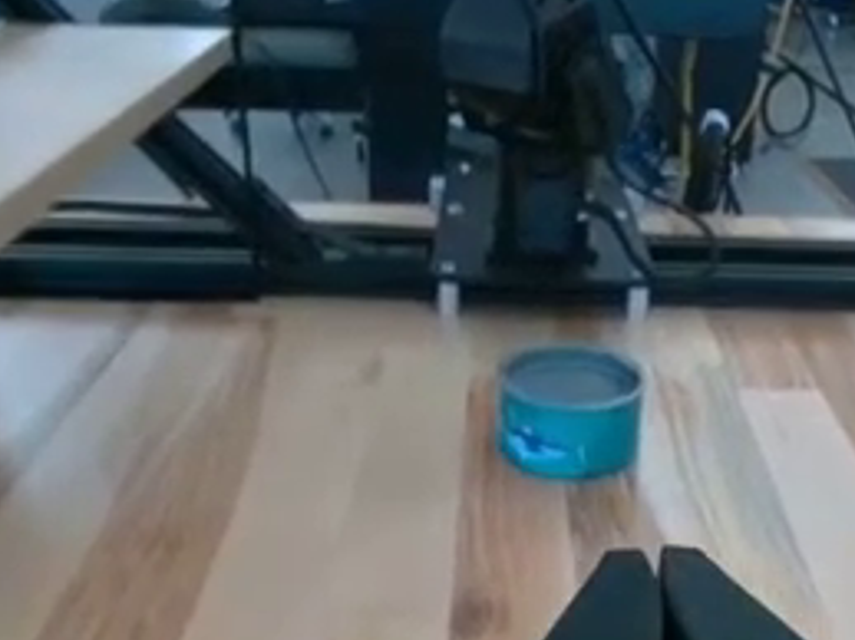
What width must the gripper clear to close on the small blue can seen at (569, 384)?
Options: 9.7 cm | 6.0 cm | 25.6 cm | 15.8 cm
6.0 cm
